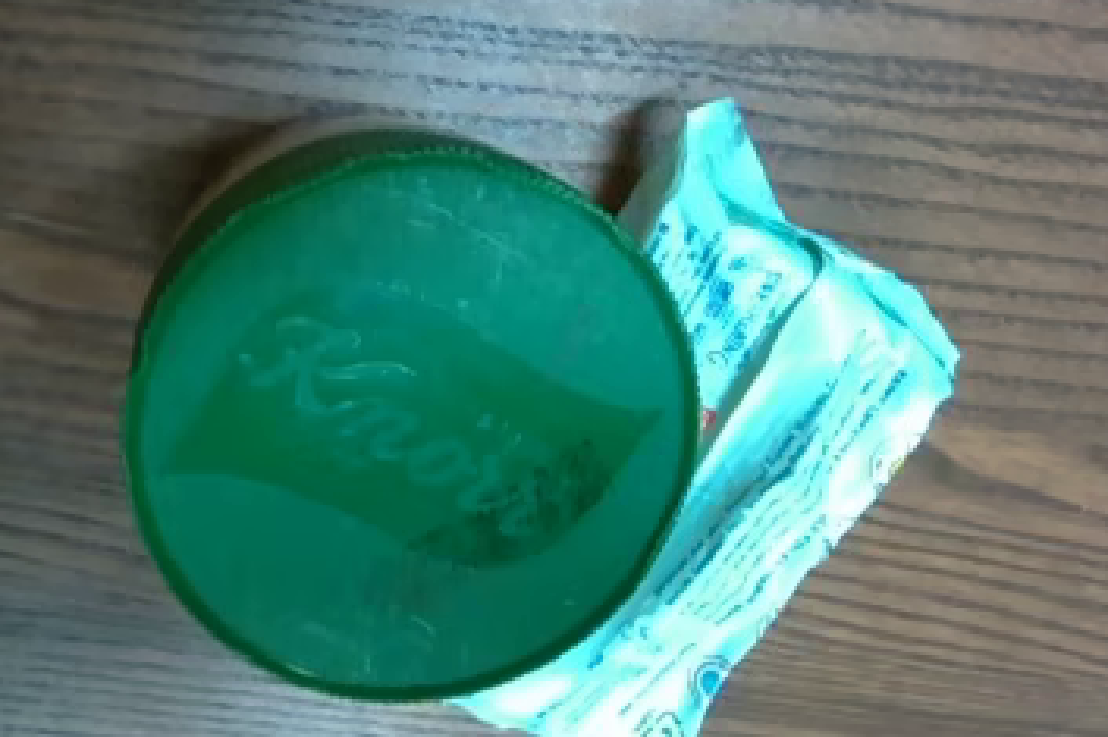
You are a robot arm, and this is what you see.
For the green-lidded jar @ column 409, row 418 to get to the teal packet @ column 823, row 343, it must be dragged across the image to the right.
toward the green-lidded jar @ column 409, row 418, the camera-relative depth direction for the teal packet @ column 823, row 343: closer
